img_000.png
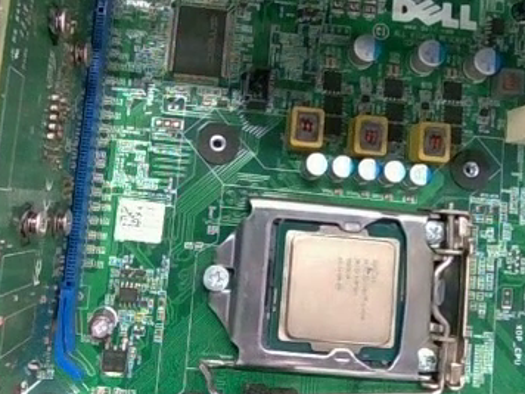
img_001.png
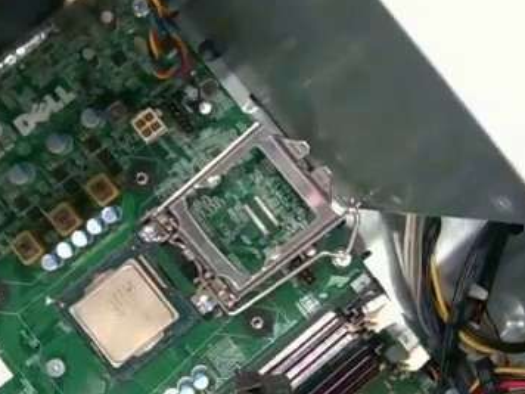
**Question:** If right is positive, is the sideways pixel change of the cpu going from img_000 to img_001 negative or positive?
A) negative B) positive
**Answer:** A

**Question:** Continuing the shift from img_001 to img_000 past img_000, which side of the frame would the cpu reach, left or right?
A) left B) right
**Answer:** B

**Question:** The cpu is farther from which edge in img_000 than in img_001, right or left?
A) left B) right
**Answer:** A

